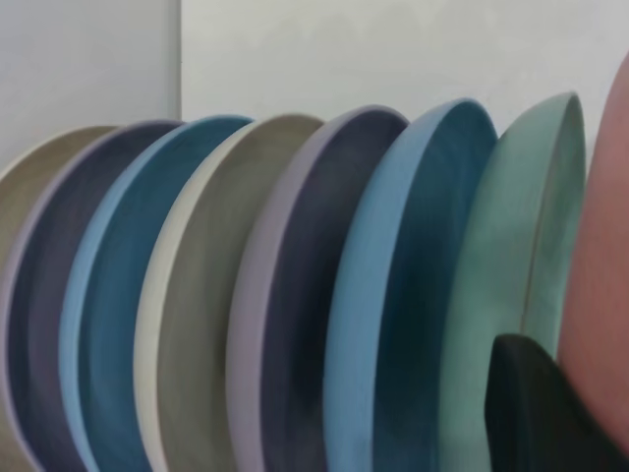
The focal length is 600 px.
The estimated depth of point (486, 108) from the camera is 356 mm.
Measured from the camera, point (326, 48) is 392 mm away.
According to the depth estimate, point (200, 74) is 436 mm from the camera.
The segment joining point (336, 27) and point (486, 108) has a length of 111 mm.
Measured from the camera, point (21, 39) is 402 mm away.
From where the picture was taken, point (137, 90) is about 458 mm away.
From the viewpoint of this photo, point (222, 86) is 428 mm away.
